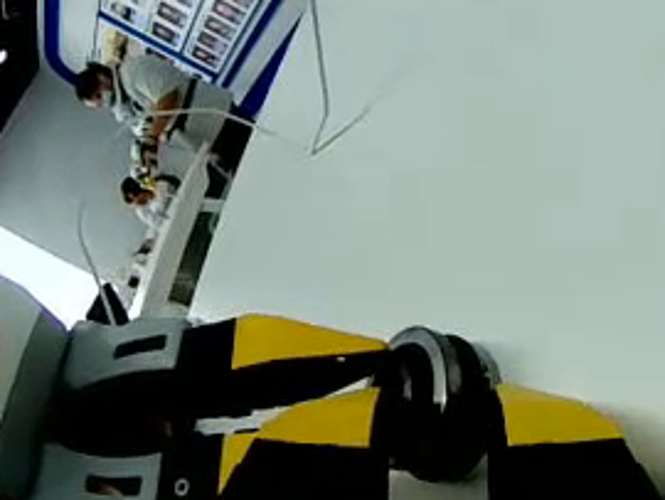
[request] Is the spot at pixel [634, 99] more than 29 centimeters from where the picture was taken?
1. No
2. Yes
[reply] 1
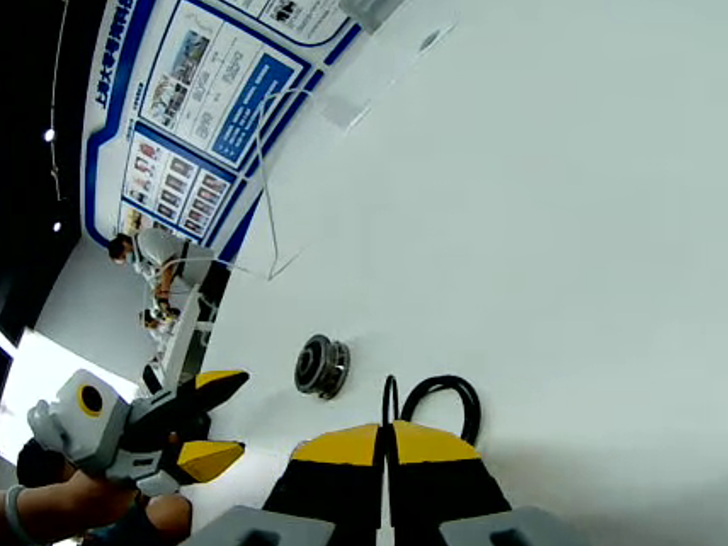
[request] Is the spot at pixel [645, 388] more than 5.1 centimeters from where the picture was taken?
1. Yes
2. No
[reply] 1
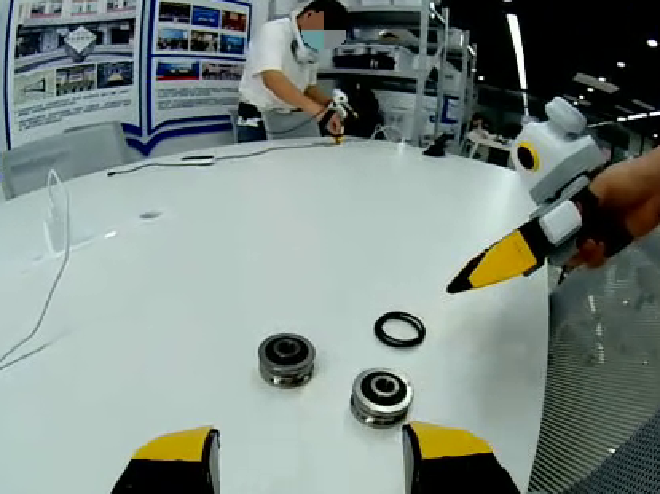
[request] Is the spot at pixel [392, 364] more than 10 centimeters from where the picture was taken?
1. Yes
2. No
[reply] 1
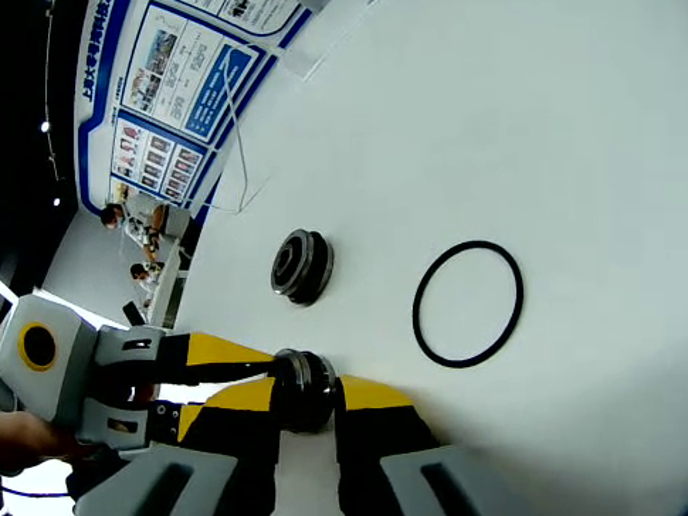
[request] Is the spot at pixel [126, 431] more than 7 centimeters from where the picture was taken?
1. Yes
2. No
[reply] 1
